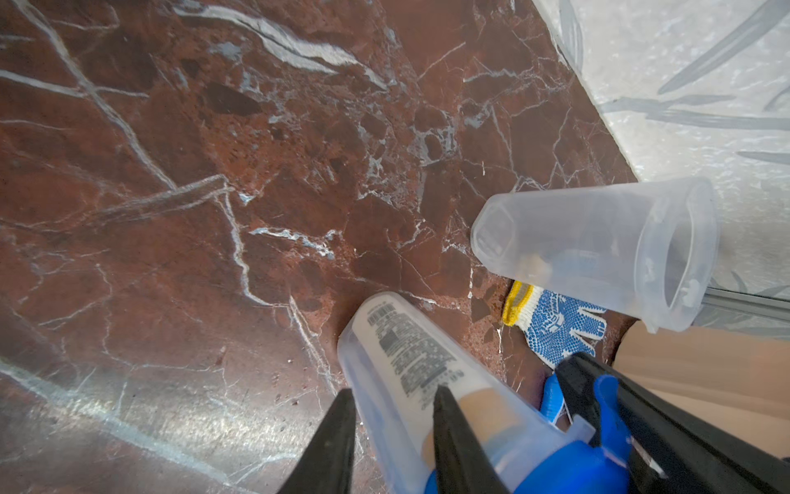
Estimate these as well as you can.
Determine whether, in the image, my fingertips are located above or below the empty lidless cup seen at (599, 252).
Below
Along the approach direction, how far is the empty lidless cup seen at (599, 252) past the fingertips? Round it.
Roughly 0.08 m
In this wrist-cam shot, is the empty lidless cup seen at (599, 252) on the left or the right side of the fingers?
Right
